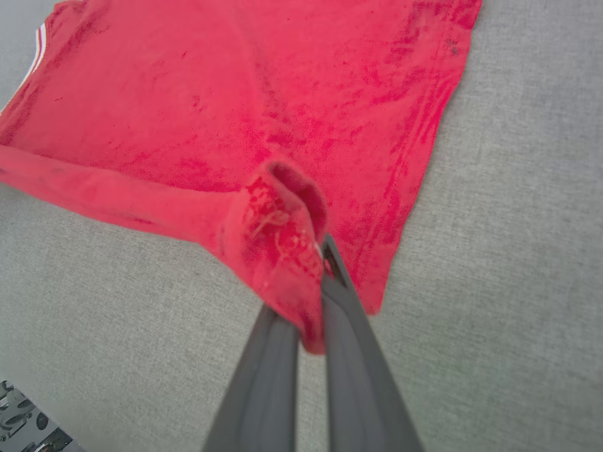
real distance the surface at <517, 272> to the surface at <496, 396>:
6 cm
the surface at <496, 396> or the surface at <24, 232> in front:
The surface at <496, 396>
depth of the surface at <166, 34>:
28 cm
foreground pick, the surface at <517, 272> vs the surface at <254, 71>:
The surface at <517, 272>
direct distance the surface at <254, 71>–the surface at <172, 337>:
19 cm
the surface at <172, 337> z-depth:
19 cm
